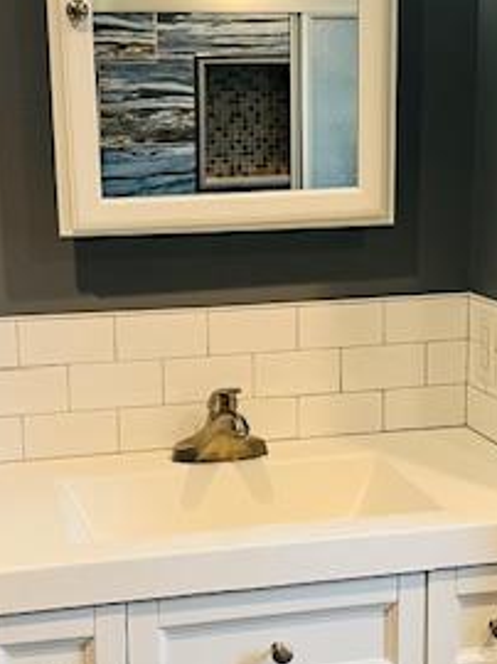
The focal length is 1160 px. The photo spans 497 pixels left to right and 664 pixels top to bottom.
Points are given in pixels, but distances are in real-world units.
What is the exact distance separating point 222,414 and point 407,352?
37 cm

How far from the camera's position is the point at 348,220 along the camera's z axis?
6.38ft

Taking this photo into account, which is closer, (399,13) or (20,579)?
(20,579)

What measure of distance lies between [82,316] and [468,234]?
0.70 m

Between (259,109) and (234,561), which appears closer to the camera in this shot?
(234,561)

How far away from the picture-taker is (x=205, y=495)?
74.1 inches

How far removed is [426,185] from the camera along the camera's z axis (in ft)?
6.66

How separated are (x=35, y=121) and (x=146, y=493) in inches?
24.3

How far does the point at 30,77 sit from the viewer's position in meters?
1.83

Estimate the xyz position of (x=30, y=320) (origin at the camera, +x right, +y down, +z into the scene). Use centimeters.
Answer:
(-35, -2, 189)

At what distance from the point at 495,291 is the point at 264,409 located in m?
0.44

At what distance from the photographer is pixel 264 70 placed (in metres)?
1.88

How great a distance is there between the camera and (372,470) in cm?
193

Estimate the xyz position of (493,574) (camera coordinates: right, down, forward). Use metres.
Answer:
(0.34, 0.33, 1.59)

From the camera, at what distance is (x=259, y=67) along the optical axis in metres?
1.88

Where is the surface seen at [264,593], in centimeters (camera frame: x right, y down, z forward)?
(2, 34, 152)

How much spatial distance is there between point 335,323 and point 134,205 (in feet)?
1.36

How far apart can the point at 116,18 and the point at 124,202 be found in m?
0.28

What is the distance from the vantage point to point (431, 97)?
2.01 meters

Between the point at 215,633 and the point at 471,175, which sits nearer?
the point at 215,633

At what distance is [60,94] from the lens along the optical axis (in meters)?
1.80
